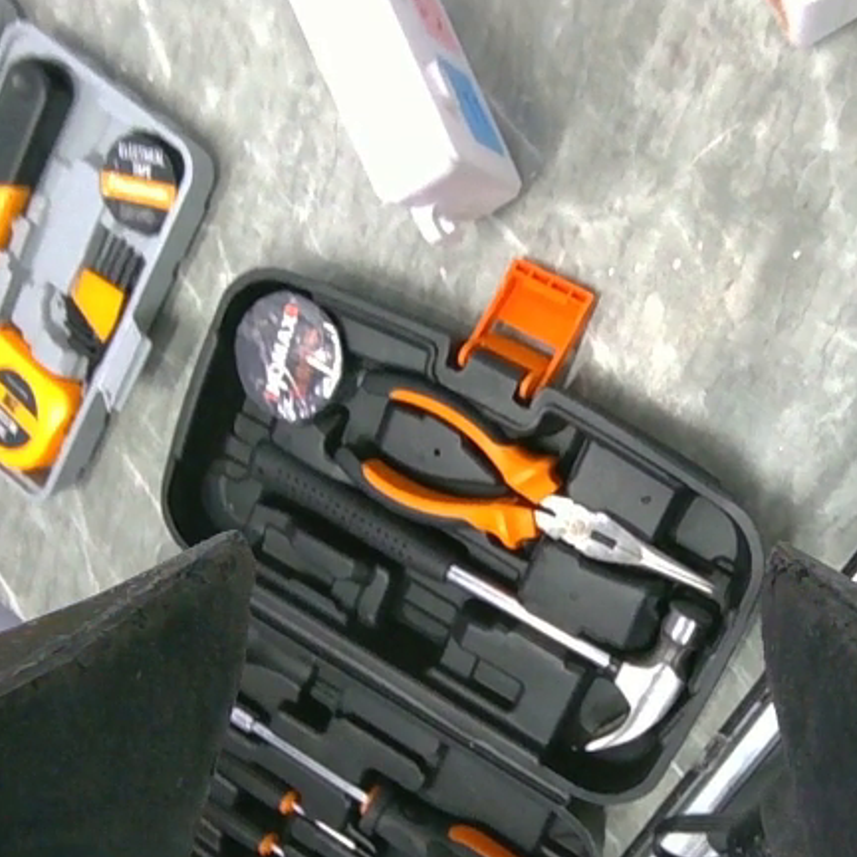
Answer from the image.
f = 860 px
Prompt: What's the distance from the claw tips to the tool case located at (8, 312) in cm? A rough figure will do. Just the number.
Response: 39

